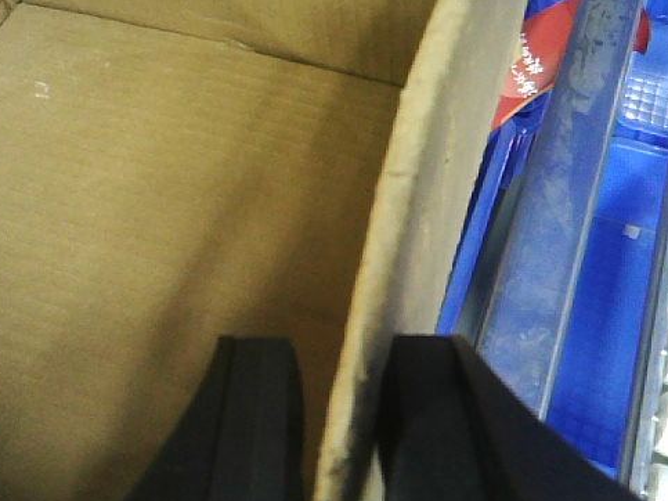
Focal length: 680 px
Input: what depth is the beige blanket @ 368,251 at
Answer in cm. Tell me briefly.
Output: The camera can't see the beige blanket from here.
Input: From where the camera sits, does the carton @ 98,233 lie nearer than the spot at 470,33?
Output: No.
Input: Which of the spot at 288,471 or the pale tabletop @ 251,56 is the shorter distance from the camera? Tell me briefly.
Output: This photo doesn't show any pale tabletop.
